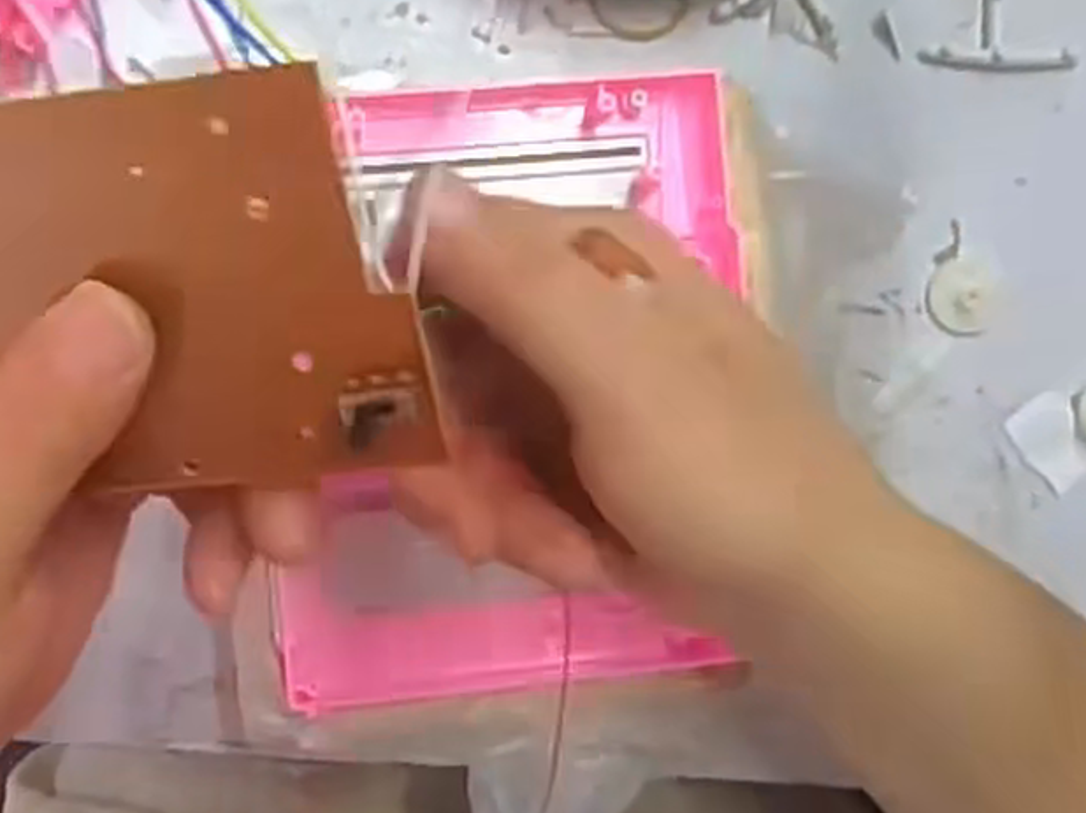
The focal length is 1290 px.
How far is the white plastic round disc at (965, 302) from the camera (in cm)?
40.2
